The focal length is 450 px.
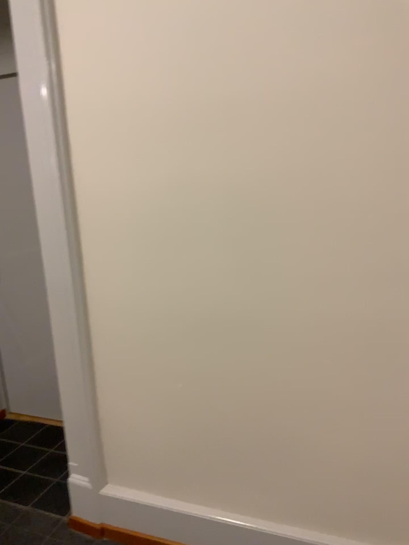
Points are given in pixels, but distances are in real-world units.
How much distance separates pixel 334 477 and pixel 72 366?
1.00 metres

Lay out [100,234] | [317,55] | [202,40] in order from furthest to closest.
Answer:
[100,234], [202,40], [317,55]

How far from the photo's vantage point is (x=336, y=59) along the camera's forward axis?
1.21 metres

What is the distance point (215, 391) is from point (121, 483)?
0.64 meters

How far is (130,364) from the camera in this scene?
5.49 ft

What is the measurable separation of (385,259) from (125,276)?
86cm

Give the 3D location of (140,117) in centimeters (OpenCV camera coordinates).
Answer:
(-20, -48, 145)

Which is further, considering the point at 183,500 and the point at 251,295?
the point at 183,500

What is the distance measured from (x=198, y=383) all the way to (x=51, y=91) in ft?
3.63

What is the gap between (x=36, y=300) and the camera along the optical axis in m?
2.64

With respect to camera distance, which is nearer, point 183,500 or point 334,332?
point 334,332

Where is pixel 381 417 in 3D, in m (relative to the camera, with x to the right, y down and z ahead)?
(0.54, 0.45, 1.36)

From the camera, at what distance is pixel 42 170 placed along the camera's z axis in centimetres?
156

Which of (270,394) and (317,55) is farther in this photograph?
(270,394)

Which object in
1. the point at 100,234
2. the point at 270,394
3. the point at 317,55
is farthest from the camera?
the point at 100,234

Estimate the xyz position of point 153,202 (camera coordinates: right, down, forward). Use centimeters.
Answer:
(-17, -21, 150)

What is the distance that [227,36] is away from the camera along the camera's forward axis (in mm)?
1302

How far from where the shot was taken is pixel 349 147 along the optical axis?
4.08ft

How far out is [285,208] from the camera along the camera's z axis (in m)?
1.35

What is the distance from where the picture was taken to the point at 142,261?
61.5 inches

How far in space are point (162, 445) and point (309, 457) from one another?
0.55 m

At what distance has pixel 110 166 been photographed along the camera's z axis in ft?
5.03

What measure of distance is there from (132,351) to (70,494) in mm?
736
